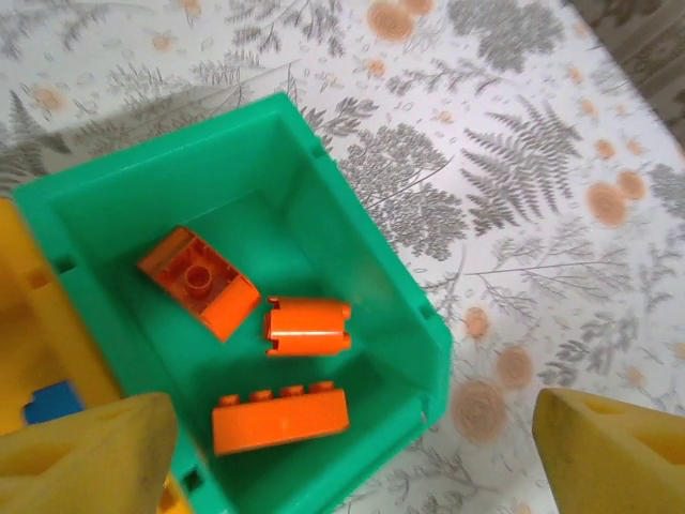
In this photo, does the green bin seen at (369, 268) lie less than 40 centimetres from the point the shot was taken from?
Yes
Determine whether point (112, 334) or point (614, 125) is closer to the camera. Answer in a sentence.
Of point (112, 334) and point (614, 125), the camera is closer to point (112, 334).
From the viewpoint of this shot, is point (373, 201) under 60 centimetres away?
Yes
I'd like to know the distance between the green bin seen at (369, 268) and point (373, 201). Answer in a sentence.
The distance of the green bin seen at (369, 268) from point (373, 201) is about 9.9 centimetres.
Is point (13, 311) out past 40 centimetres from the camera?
No
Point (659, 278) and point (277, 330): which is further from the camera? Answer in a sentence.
Between point (659, 278) and point (277, 330), the greater distance from the camera belongs to point (659, 278).
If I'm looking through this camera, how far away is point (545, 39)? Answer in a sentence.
The camera depth at point (545, 39) is 39.4 centimetres.
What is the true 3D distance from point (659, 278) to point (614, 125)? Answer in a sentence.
The direct distance between point (659, 278) and point (614, 125) works out to 14.7 centimetres.
